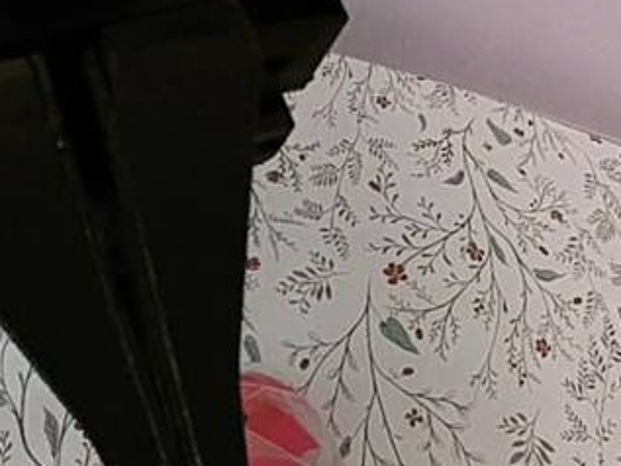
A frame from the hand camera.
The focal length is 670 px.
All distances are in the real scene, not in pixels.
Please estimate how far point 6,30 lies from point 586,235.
Close to 56 cm.

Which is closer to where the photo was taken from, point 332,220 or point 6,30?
Point 6,30 is closest.

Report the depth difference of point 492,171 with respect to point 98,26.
by 50 cm

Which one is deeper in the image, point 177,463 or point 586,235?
I think point 586,235.

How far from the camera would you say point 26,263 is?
Point 26,263 sits about 7 cm away.

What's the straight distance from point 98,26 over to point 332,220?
Looks like 42 cm.

